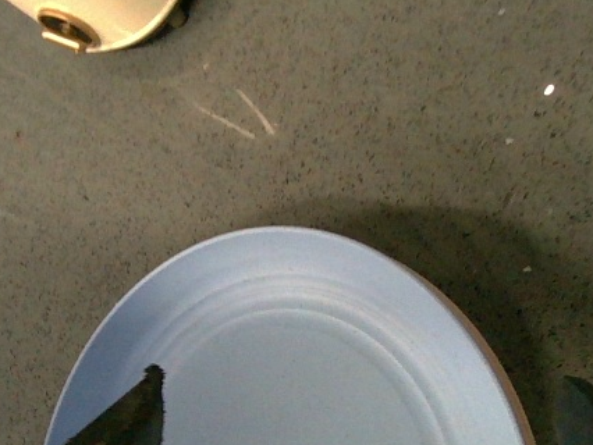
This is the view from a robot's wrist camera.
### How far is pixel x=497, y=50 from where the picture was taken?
25.9 cm

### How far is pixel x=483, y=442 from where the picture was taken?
18.1 cm

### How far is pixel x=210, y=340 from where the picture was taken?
26.1 cm

